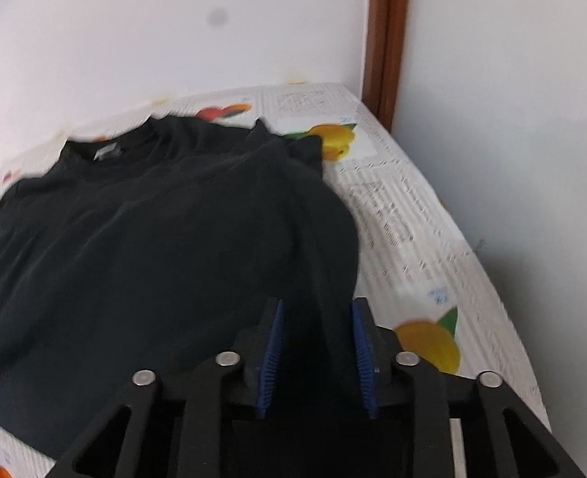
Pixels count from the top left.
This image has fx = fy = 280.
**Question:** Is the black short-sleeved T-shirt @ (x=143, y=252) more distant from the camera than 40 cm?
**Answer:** nope

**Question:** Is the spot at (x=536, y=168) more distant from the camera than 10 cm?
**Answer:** yep

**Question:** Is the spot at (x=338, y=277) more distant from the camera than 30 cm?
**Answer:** nope

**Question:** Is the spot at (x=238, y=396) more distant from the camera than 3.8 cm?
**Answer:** yep

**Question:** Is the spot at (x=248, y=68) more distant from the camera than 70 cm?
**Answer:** nope

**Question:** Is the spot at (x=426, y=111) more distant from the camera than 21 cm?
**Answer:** yep

